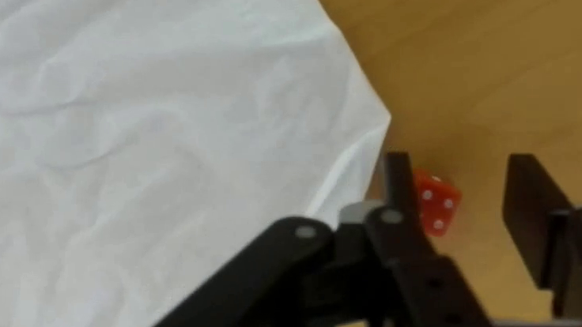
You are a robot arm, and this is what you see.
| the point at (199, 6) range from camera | 17.9 cm. |
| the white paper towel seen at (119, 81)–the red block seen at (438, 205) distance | 10.6 cm. |
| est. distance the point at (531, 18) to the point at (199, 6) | 10.4 cm. |
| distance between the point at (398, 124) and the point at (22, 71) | 11.8 cm. |
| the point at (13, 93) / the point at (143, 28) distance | 4.5 cm. |
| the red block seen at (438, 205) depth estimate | 17.9 cm. |
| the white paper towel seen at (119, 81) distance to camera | 18.6 cm. |
